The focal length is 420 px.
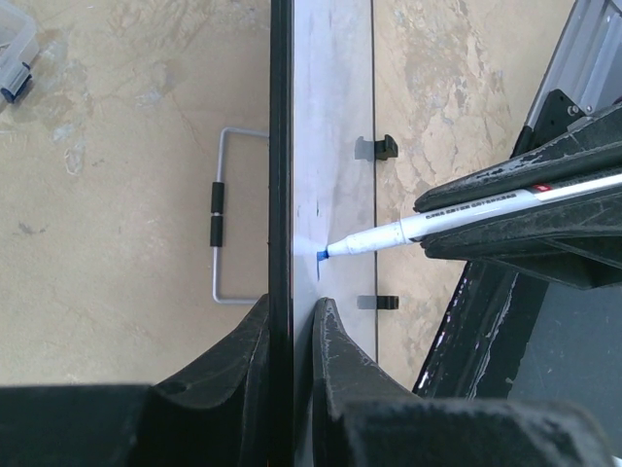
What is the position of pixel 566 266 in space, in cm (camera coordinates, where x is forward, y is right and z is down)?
(15.5, 9.7, 1.2)

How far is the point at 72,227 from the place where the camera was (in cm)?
31.8

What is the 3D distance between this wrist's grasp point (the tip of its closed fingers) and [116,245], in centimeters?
23.3

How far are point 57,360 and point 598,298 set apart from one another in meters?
0.594

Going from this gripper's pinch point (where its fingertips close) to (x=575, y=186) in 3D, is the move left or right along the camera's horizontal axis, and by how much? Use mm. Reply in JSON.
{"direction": "right", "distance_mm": 85}

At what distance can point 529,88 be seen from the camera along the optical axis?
51.8 cm

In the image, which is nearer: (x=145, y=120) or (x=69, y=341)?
(x=69, y=341)

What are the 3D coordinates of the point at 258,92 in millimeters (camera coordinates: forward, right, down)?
(382, -48, -128)

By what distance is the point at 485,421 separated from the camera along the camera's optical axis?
0.032 meters

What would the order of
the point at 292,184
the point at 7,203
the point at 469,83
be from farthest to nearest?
the point at 469,83 → the point at 7,203 → the point at 292,184

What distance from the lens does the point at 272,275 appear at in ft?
0.348

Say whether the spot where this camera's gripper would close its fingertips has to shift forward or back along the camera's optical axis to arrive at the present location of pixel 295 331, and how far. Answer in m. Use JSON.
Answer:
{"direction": "back", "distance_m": 0.042}

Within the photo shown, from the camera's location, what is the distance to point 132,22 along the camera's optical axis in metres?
0.348

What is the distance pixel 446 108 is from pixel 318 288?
15.58 inches

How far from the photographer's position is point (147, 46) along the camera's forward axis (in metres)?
0.350

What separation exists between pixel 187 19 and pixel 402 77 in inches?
8.76

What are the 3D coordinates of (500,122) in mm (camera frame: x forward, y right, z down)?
(494, 226, -133)

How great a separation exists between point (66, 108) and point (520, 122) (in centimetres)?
48.3

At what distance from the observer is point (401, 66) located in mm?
446

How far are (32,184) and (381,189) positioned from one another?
29.9 centimetres

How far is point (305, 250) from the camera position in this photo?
0.389 feet

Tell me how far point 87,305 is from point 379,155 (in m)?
0.286

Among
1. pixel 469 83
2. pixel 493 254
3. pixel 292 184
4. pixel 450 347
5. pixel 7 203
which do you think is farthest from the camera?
pixel 469 83

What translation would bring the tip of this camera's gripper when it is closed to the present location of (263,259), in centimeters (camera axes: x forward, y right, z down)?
(22.2, -3.6, -0.3)

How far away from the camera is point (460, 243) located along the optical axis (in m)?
0.134

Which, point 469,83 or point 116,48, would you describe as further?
point 469,83
